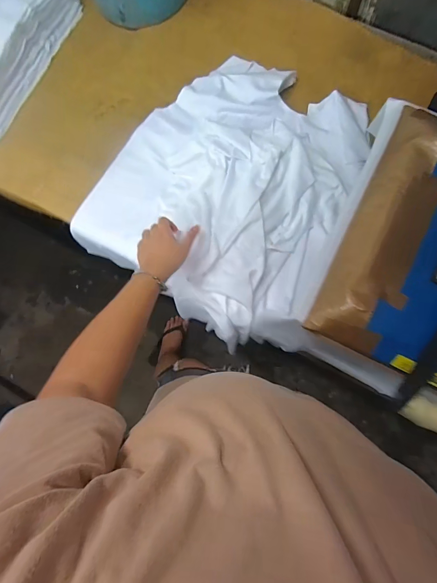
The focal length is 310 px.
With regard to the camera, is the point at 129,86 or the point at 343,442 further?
the point at 129,86

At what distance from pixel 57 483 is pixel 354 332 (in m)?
0.391

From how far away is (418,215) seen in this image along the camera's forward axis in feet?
1.484

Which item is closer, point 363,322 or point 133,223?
point 363,322

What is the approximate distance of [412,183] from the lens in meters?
0.460

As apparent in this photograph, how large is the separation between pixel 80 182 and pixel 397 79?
0.760m

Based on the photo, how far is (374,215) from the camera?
1.538ft

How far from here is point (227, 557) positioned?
0.167 m

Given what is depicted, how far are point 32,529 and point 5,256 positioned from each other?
61.29 inches

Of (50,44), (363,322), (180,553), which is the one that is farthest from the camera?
(50,44)

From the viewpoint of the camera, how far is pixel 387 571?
193 mm

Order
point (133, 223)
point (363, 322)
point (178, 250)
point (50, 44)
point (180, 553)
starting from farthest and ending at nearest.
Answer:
point (50, 44)
point (133, 223)
point (178, 250)
point (363, 322)
point (180, 553)

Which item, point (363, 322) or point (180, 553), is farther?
point (363, 322)

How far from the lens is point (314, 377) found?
4.446ft

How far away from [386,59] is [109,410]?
89.3 centimetres

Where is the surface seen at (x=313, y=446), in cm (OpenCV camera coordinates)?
(7.7, 12.6, 25.4)

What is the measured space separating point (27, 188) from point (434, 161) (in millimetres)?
828

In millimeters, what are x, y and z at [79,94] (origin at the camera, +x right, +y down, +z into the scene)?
(-328, -465, 739)

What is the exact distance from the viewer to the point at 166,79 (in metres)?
0.754

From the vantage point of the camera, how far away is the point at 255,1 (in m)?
0.738

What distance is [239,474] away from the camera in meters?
0.210

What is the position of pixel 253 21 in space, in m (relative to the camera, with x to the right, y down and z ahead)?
(0.082, -0.639, 0.739)

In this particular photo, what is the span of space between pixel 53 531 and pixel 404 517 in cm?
23.6
